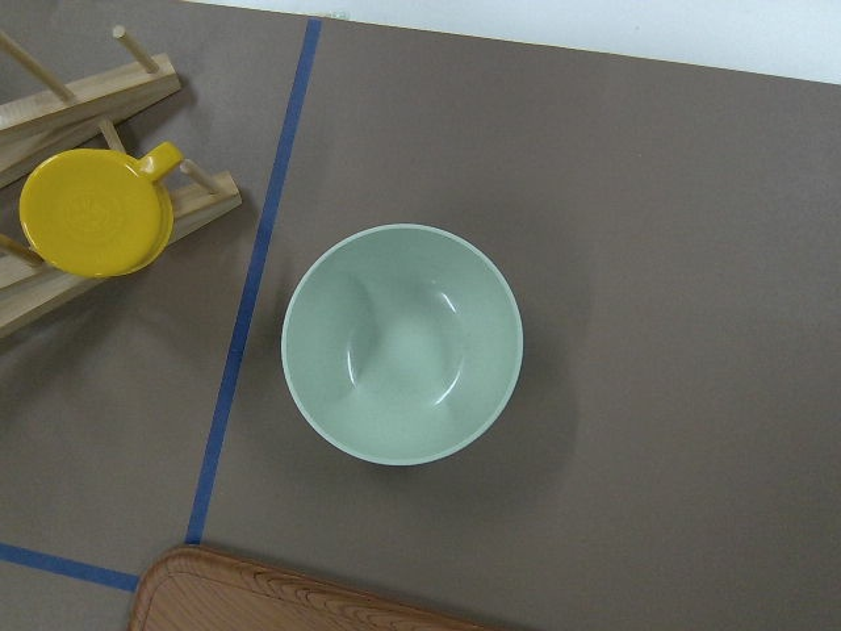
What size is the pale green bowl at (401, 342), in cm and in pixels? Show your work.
Real span ≈ 13.3 cm
Edges: (281, 345), (522, 345)
Span in the image = 522 - 281 = 241 px
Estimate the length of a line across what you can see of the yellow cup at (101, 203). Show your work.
Real span ≈ 6.4 cm
Edges: (98, 150), (107, 274)
Span in the image = sqrt((107 - 98)^2 + (274 - 150)^2) = 124 px
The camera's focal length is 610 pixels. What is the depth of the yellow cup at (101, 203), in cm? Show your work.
Distance from the camera = focal length * real span / span in the image = 610 * 6.4 / 124 = 31.5 cm
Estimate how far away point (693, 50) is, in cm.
47.1
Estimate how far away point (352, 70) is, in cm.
42.7
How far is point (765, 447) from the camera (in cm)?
36.7
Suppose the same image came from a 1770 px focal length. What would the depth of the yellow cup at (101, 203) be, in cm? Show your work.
Distance from the camera = focal length * real span / span in the image = 1770 * 6.4 / 124 = 91.4 cm
